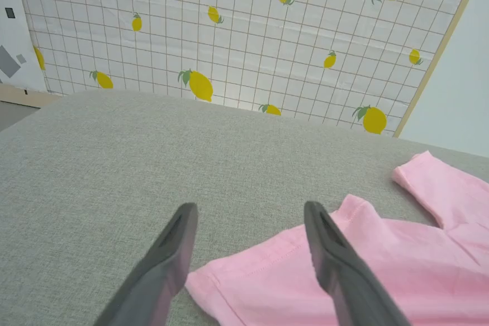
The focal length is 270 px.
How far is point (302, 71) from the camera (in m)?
0.837
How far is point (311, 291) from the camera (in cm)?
17.7
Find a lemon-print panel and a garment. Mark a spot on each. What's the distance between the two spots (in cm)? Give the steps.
Lemon-print panel: at (246, 51), depth ≈ 82.3 cm
Garment: at (414, 291), depth ≈ 18.9 cm
Offset across the image ≈ 50.2 cm
Depth offset = 82.3 - 18.9 = 63.4 cm
Distance = √(offset across the image² + depth offset²) = √(50.2² + 63.4²) = 80.9 cm
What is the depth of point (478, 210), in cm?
26.4
